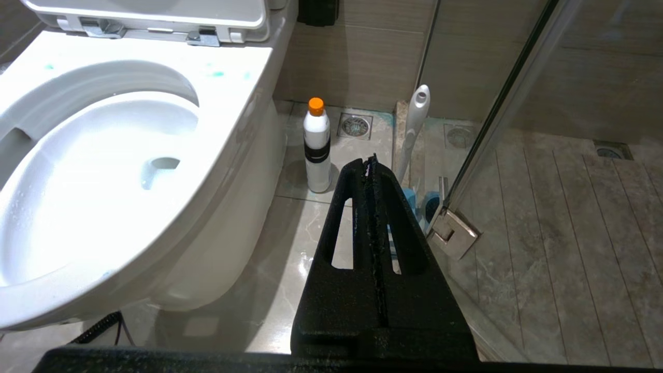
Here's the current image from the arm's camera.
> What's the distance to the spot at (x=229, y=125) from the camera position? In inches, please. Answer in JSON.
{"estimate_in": 18.3}
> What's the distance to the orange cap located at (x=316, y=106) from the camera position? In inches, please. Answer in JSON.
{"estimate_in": 26.9}
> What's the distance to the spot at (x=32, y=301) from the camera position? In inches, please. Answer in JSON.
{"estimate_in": 12.7}
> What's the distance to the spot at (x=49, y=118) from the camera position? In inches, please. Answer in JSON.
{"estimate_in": 20.8}
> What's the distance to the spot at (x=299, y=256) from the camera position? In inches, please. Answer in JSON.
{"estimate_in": 30.8}
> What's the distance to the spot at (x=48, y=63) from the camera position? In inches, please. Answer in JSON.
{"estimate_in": 20.8}
